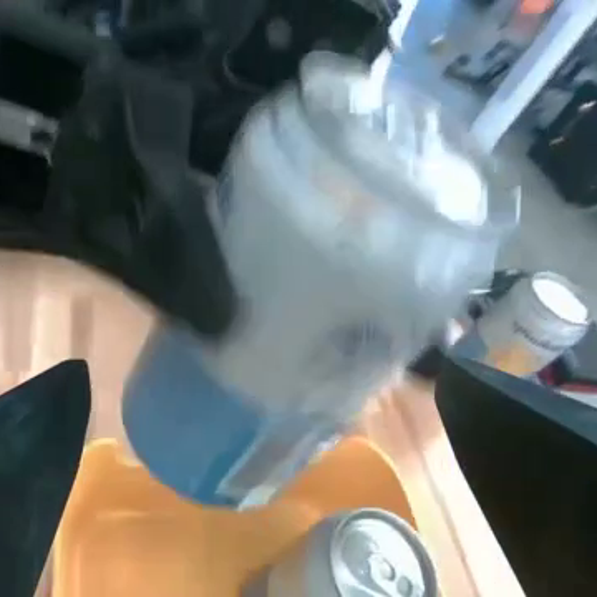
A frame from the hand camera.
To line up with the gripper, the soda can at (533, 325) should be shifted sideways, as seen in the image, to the left.
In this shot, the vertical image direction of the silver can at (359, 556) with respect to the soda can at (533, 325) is down.
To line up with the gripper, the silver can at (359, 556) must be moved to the left in this image.
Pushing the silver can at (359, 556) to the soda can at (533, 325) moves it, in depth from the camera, farther
